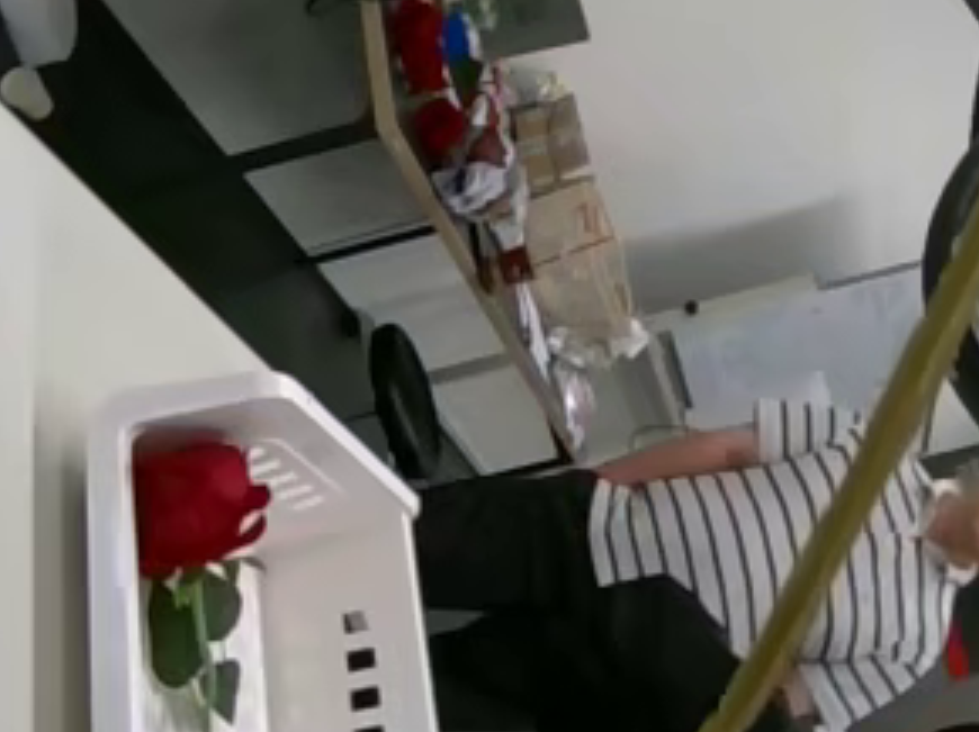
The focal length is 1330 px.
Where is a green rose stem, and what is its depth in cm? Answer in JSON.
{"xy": [207, 679], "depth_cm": 71.6}
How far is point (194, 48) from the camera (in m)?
2.99
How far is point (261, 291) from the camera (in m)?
3.42
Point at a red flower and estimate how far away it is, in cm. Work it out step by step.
Location: (183, 507)
Endpoints: (136, 516), (269, 497)
Size in the image = √((269 − 136)² + (516 − 497)²) = 134 px
True size ≈ 7.1 cm
Distance = focal length × true size ÷ size in the image = 1330 × 7.1 ÷ 134 = 70.5 cm
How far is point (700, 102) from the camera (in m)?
3.41
